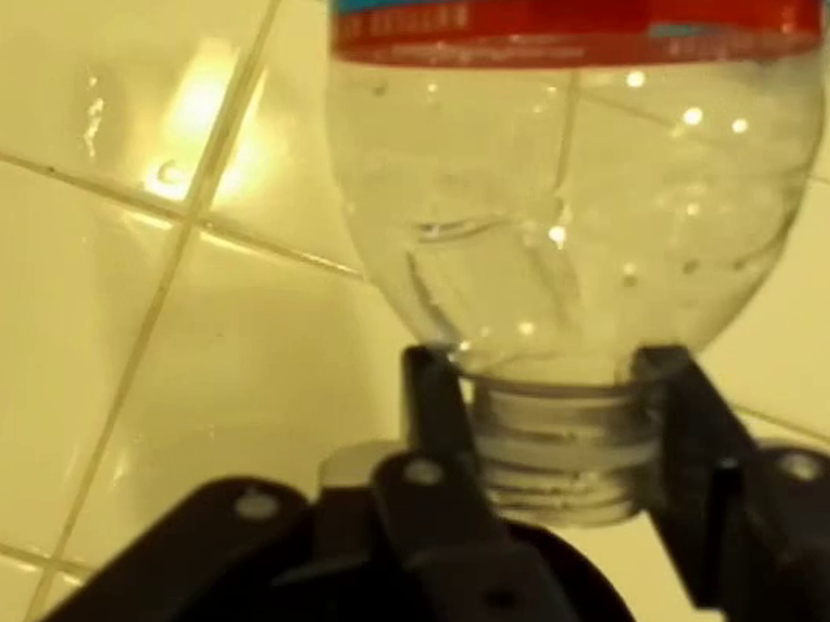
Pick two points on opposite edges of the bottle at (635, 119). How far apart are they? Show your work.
Actual size ≈ 6.3 cm
Edges: (328, 119), (822, 119)
Size in pixels = 822 - 328 = 494 px
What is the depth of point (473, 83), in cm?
13.9
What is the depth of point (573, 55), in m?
0.13
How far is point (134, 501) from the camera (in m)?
0.29
